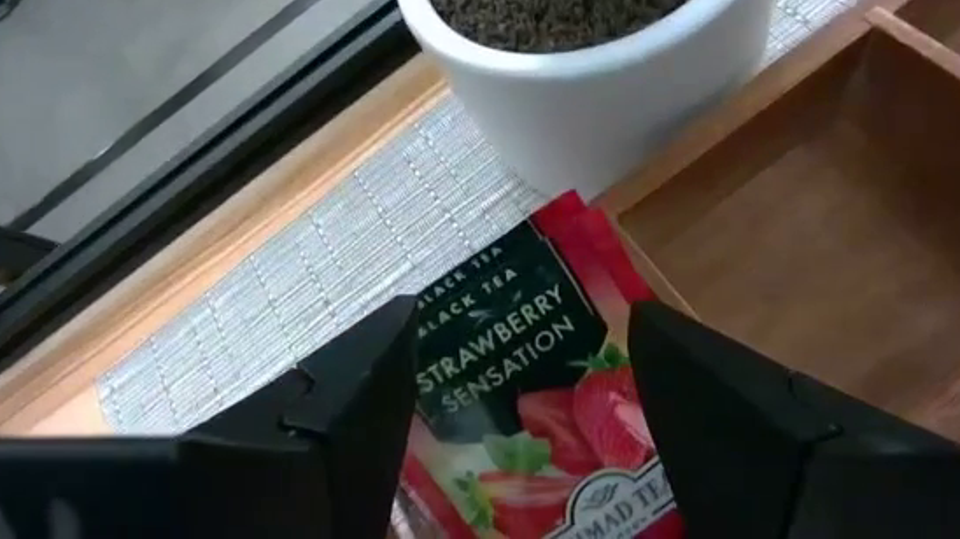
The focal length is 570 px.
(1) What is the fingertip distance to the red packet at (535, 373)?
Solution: Approximately 12mm.
